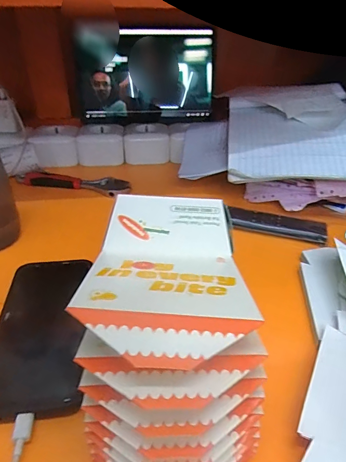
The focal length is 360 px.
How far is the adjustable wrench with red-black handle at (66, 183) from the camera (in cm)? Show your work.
Opposite edges: (17, 175), (130, 190)
Real span ≈ 18.1 cm
Span in the image = √((130 - 17)² + (190 - 175)²) = 114 px
Distance from the camera = focal length × real span / span in the image = 360 × 18.1 / 114 = 57.2 cm
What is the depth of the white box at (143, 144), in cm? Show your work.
Opposite edges: (123, 144), (169, 144)
Real span ≈ 8.4 cm
Span in the image = 169 - 123 = 46 px
Distance from the camera = focal length × real span / span in the image = 360 × 8.4 / 46 = 65.7 cm
